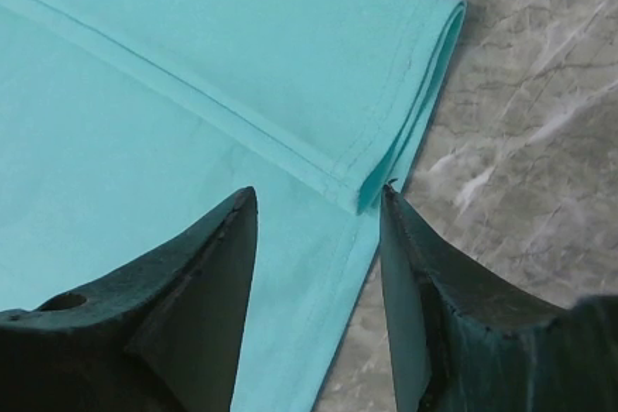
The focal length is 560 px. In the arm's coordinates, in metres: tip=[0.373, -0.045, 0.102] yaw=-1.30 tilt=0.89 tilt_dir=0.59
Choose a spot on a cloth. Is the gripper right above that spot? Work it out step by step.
Cloth: at (109, 48)
Spot straight below the gripper: (401, 169)
Gap right in the picture: about -0.153 m
Gap up in the picture: about 0.055 m
Picture right, in the arm's axes = (cos(yaw), sin(yaw)) = (cos(-1.30), sin(-1.30)) = (0.267, -0.964)
Picture up, in the arm's axes = (-sin(yaw), cos(yaw)) = (0.964, 0.267)
Move = gap right * picture right + gap up * picture up = -0.153 * (0.267, -0.964) + 0.055 * (0.964, 0.267) = (0.012, 0.162) m
Target = tip + move = (0.373, -0.045) + (0.012, 0.162) = (0.385, 0.117) m
Length of the move = sqrt(0.012^2 + 0.162^2) = 0.162 m
Lined up (within 0.02 m)? 0.162 >= 0.02, so no
